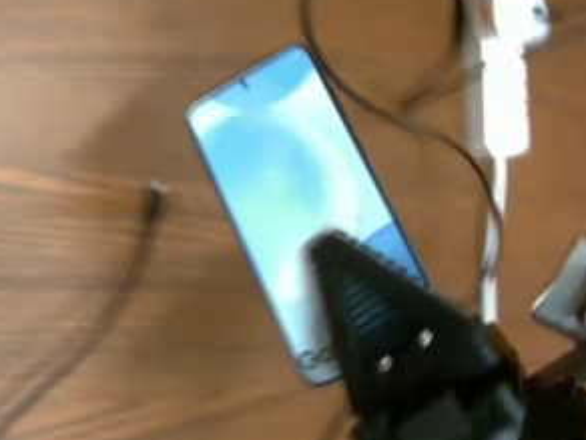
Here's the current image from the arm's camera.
[request] Which one is less deep in the scene, the point at column 544, row 159 or the point at column 141, row 416?
1. the point at column 544, row 159 2. the point at column 141, row 416
[reply] 2
[request] Which one is less deep in the scene, the point at column 165, row 11 or the point at column 269, row 85?
1. the point at column 269, row 85 2. the point at column 165, row 11
[reply] 1
[request] Which one is less deep in the scene, the point at column 53, row 171 or the point at column 480, row 85?
1. the point at column 480, row 85 2. the point at column 53, row 171
[reply] 2
[request] Distance between the point at column 480, row 85 and the point at column 165, row 11 please
1. 0.52 m 2. 0.32 m
[reply] 2
[request] how far away is the point at column 378, row 131 from the camera in this shot
1. 4.41 m 2. 1.18 m 3. 2.28 m 4. 0.61 m
[reply] 4
